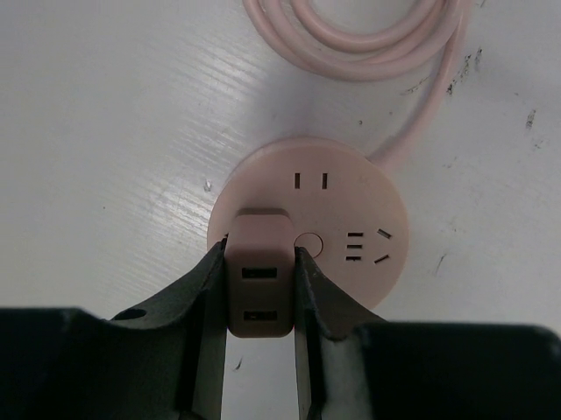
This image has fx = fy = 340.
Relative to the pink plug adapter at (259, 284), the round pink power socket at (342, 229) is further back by 34 mm.
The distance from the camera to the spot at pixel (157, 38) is 156 mm.
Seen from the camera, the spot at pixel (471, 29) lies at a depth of 154 mm.
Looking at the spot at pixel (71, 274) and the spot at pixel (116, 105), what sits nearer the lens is the spot at pixel (116, 105).
